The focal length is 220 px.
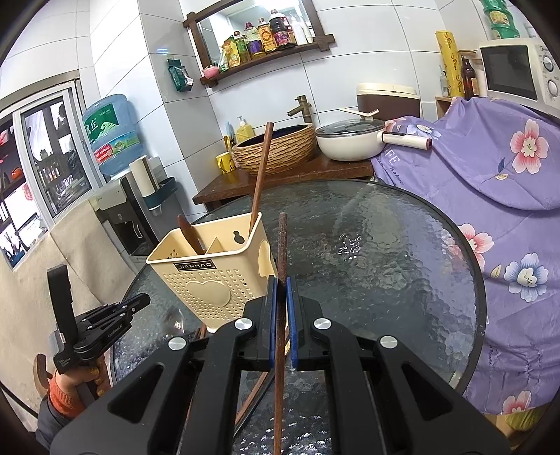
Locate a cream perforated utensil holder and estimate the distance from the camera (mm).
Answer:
[209, 276], 214 mm

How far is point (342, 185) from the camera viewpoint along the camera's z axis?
61.2cm

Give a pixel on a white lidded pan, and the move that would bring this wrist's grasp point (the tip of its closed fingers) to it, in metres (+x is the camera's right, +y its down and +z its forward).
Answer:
(350,139), offset (0.238, -0.329, 0.534)

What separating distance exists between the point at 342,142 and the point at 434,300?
59.8 centimetres

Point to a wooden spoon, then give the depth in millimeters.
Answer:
(190, 234), 266 millimeters

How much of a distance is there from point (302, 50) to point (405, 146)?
0.733 meters

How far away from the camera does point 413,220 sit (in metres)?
0.382

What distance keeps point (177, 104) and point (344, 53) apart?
0.884m

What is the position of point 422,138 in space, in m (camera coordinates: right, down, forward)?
(0.443, -0.271, 0.519)

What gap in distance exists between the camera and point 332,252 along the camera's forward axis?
383 millimetres

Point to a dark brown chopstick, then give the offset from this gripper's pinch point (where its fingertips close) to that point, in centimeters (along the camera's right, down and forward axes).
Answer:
(281, 245), offset (0.0, -2.3, 2.2)

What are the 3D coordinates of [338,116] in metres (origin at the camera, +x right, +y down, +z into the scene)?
(0.311, -0.585, 1.012)

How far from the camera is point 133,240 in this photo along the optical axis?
97.4cm

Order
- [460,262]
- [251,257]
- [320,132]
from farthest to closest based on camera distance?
1. [320,132]
2. [460,262]
3. [251,257]

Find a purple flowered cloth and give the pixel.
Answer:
(490, 168)

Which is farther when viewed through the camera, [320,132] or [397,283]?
[320,132]

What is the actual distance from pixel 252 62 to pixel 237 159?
0.556 metres

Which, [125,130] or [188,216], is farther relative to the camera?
[188,216]

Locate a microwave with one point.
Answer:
(517, 73)

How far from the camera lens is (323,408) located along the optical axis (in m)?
0.167

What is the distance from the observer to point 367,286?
0.296 m

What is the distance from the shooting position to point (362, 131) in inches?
25.22

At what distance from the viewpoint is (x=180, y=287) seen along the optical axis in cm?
23.8
